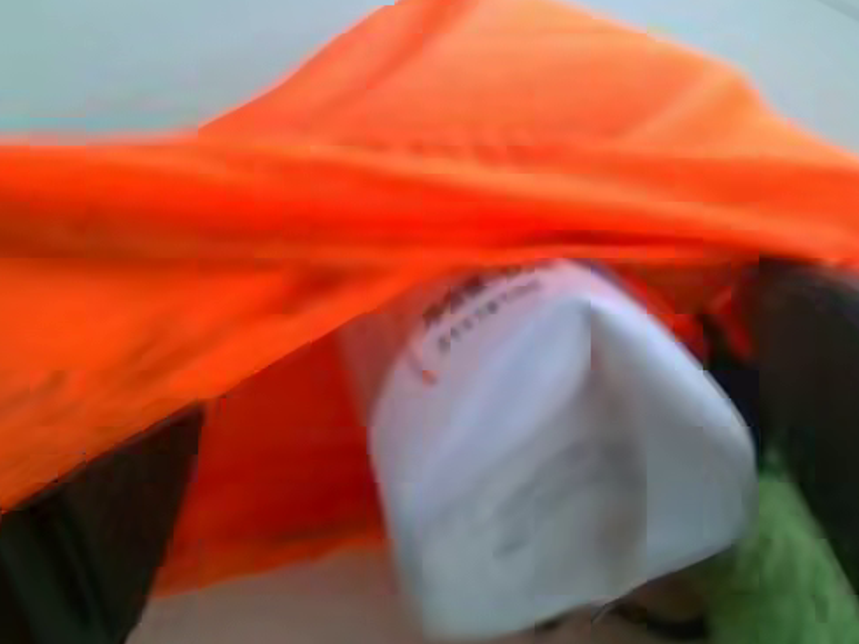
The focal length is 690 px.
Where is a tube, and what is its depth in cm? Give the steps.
Position in the image: (554, 430)
Edge pixels: (378, 494), (715, 384)
Apparent size = √((715 − 378)² + (494 − 384)²) = 354 px
Physical size ≈ 3.8 cm
Distance from the camera = focal length × physical size / apparent size = 690 × 3.8 / 354 = 7.4 cm
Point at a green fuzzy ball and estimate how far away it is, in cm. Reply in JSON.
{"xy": [747, 581], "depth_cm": 8.4}
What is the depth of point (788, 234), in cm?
8.5
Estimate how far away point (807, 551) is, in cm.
7.9
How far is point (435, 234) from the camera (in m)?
0.082
